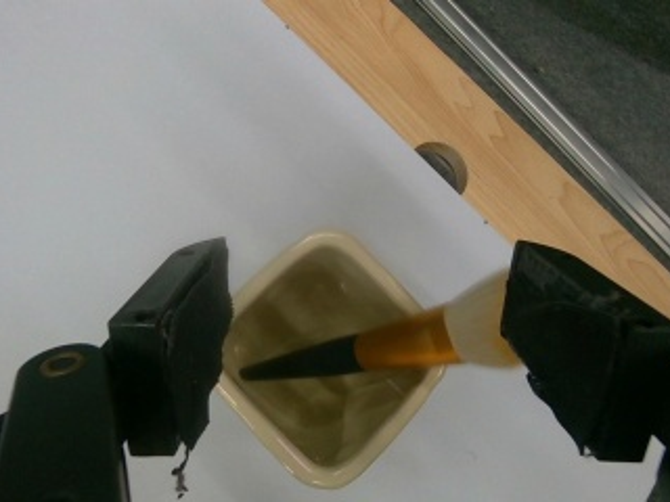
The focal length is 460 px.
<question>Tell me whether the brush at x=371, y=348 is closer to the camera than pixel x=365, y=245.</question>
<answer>Yep.</answer>
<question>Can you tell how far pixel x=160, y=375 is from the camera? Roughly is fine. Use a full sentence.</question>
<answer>In camera coordinates, pixel x=160, y=375 has a depth of 0.07 m.</answer>
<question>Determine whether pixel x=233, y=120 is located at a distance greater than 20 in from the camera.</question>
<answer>Nope.</answer>
